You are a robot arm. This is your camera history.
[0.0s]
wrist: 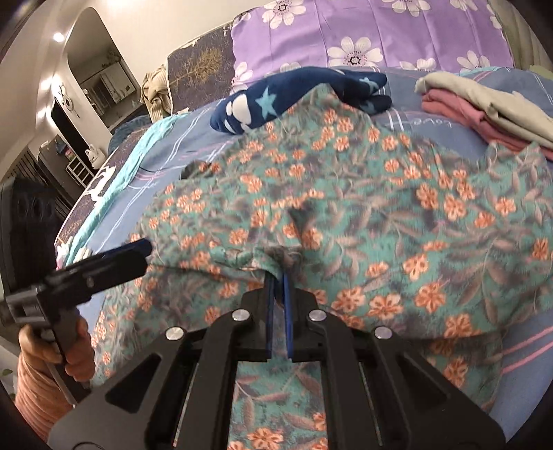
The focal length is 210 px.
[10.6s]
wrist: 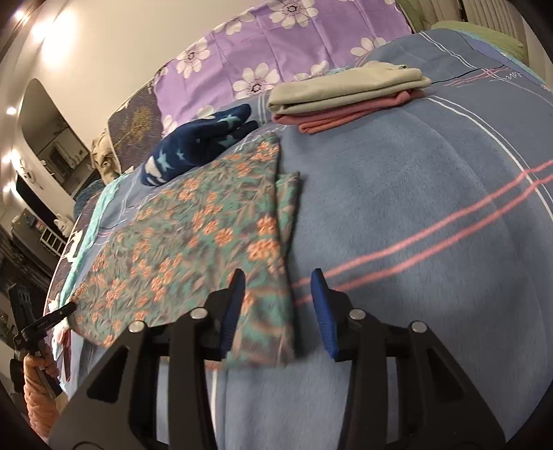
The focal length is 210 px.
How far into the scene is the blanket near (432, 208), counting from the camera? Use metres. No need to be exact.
0.13
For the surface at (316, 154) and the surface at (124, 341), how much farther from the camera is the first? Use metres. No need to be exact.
0.18
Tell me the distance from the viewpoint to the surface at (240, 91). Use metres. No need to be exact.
0.87
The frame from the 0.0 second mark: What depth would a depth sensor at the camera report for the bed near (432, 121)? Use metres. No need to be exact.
0.21
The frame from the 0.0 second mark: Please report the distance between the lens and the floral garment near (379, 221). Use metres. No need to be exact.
0.15
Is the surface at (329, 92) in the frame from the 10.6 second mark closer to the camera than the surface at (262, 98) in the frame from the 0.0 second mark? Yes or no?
Yes
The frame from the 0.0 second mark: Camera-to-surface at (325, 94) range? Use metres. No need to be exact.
0.22
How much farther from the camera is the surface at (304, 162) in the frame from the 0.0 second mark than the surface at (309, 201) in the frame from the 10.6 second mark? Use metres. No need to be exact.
0.05
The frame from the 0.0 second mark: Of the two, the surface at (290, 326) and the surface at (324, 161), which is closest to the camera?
surface at (290, 326)
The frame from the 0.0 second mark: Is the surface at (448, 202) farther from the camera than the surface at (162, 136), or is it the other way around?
surface at (162, 136)
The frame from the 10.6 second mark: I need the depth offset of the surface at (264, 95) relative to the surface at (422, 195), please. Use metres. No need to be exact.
0.48
